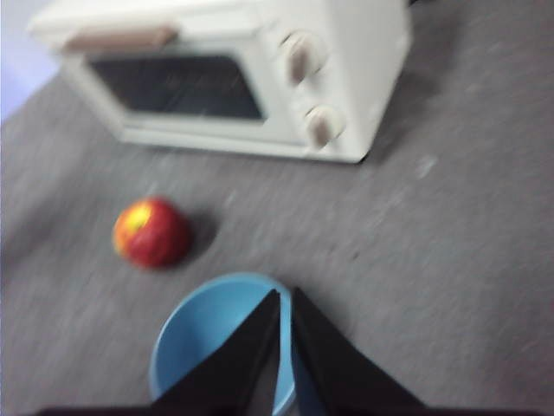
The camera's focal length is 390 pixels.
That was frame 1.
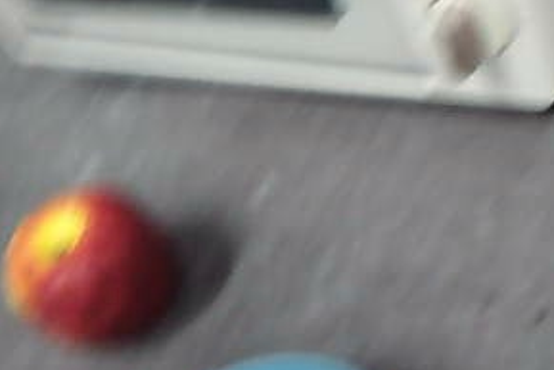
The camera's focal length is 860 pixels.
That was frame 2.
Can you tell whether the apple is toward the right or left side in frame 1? left
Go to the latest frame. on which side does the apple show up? left
